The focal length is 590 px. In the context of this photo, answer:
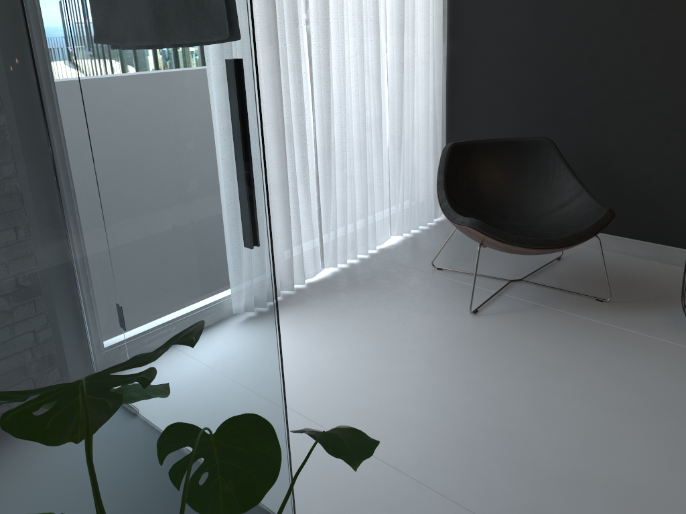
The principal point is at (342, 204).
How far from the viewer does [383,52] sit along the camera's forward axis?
3333 millimetres

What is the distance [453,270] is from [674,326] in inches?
42.5

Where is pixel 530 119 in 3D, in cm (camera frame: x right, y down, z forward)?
(112, -51, 353)

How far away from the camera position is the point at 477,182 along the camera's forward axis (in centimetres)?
319

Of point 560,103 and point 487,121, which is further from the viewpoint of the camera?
point 487,121

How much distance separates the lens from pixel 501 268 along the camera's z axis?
3.26 meters

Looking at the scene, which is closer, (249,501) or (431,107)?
(249,501)

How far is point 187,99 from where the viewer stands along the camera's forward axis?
3.78 feet

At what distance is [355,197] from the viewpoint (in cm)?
333

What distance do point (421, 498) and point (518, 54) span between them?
2.60m

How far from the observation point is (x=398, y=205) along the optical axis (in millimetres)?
3702

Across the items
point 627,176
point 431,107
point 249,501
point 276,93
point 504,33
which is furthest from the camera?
point 431,107

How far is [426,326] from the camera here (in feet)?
8.78

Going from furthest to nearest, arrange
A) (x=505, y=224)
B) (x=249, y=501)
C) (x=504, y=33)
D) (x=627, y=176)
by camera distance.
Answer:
(x=504, y=33), (x=627, y=176), (x=505, y=224), (x=249, y=501)

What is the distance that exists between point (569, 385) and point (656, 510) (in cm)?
59

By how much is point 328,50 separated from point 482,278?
1427 mm

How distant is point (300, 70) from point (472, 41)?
135 centimetres

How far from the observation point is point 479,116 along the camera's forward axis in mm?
3753

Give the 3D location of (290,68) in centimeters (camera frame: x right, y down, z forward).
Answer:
(-25, -65, 285)

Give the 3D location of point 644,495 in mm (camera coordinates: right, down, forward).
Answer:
(864, 835, 1695)

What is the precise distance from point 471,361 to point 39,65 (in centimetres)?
196

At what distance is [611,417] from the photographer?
6.64 ft
